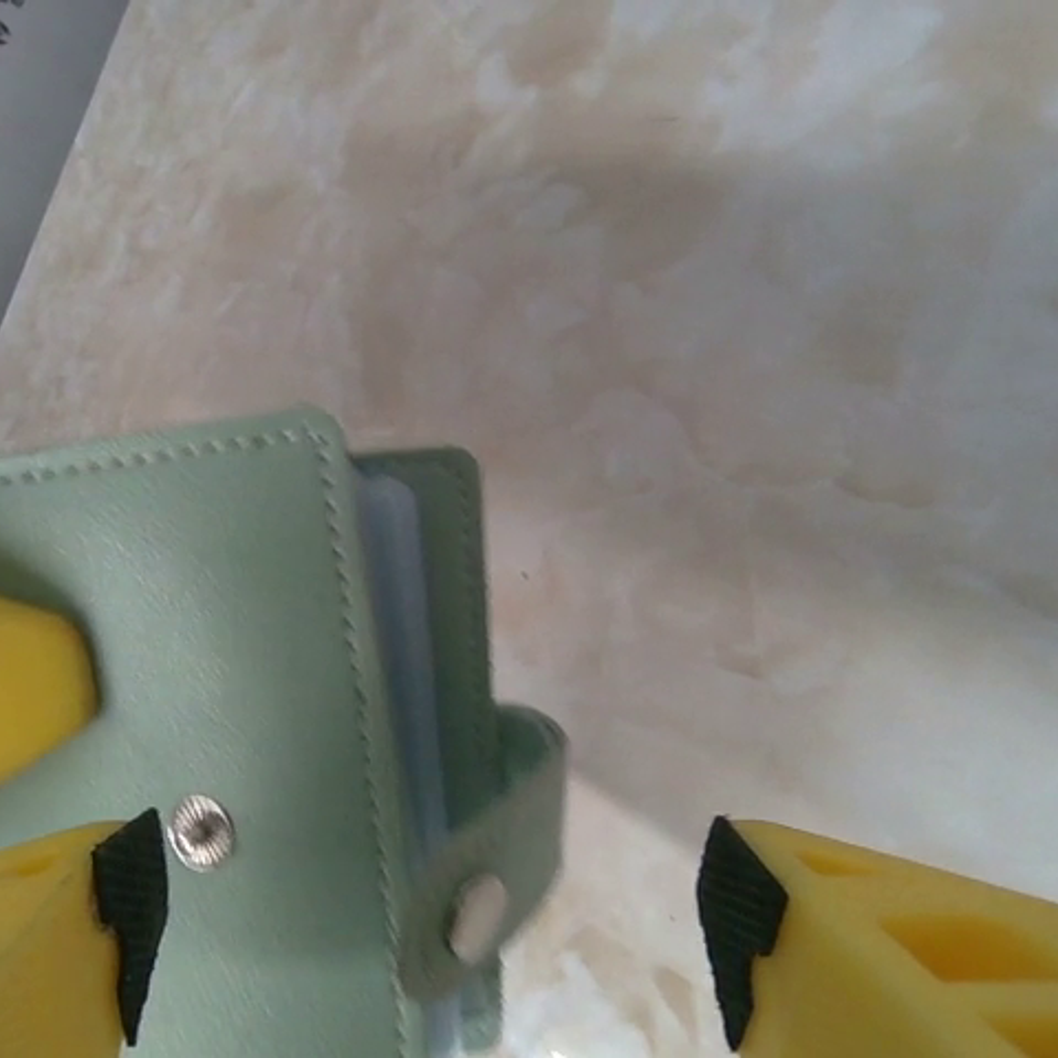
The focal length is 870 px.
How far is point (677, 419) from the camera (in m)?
0.21
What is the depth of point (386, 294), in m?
0.29
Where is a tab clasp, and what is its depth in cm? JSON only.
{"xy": [479, 911], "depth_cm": 10.0}
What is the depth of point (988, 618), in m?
0.16
